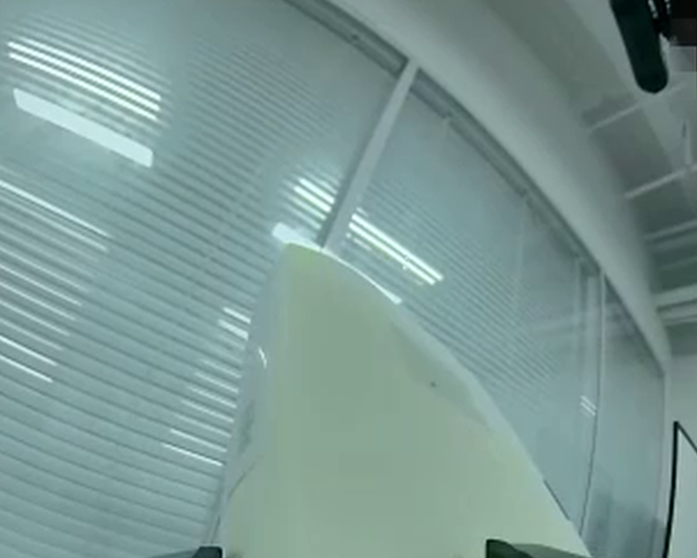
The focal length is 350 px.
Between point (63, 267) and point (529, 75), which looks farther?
point (529, 75)

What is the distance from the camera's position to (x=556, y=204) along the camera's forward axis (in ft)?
3.873

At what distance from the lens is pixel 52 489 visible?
293 millimetres

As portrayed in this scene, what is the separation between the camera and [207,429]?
0.423 metres

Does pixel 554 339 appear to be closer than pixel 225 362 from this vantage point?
No

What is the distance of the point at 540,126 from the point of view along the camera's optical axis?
134.4cm

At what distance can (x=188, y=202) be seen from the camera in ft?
1.715

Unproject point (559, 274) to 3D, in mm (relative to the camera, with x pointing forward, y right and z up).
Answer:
(1097, 702, 43)

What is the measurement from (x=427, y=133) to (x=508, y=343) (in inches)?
22.94

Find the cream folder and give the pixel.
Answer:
[364, 482]

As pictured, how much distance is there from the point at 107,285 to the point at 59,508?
0.296 m

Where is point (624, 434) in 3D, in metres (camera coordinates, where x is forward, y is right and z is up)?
(1.109, 1.135, -0.559)

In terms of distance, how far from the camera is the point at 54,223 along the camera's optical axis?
40.8 cm

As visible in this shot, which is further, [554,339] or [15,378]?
[554,339]

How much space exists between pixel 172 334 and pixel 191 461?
0.580ft

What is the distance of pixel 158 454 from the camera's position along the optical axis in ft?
1.241

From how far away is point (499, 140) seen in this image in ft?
3.526

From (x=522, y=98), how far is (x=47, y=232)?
158.0 centimetres
